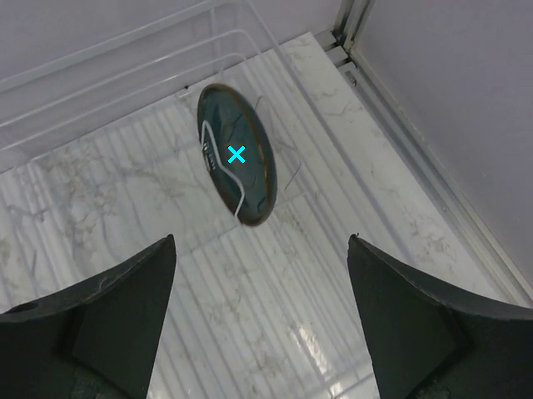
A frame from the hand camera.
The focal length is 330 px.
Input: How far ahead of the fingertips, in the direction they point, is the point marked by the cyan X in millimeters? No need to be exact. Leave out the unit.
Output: 137
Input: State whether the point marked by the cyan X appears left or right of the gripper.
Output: left
